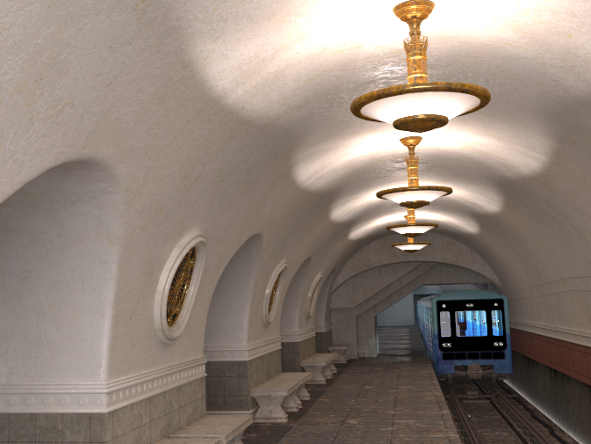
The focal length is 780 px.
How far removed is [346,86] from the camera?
7601 millimetres

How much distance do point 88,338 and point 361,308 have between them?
20.2m

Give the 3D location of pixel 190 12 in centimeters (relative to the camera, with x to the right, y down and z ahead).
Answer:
(-64, -128, 469)

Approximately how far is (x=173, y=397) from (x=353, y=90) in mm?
3792

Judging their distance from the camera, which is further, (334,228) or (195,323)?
(334,228)

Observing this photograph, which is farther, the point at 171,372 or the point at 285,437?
the point at 285,437

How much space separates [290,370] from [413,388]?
9.80ft

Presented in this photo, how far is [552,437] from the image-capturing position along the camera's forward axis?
16543 mm

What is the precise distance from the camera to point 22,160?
4382 mm

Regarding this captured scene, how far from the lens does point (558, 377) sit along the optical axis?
1754 cm

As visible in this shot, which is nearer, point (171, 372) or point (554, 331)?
point (171, 372)

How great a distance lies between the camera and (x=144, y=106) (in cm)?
532

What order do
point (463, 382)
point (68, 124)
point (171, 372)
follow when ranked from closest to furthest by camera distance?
point (68, 124), point (171, 372), point (463, 382)

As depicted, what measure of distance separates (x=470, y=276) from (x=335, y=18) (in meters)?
22.0

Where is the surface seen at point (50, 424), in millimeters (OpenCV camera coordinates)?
(-2097, 1729, 6599)

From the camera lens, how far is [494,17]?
6.01 m

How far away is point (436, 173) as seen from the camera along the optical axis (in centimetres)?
1351

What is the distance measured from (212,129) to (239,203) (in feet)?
8.42

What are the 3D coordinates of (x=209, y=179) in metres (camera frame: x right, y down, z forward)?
(-0.85, -0.42, 7.62)

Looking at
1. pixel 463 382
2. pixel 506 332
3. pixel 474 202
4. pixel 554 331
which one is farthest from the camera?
pixel 463 382

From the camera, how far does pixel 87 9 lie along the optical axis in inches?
155

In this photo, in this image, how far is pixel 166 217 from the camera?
23.5 ft

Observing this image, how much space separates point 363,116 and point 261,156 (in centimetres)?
259
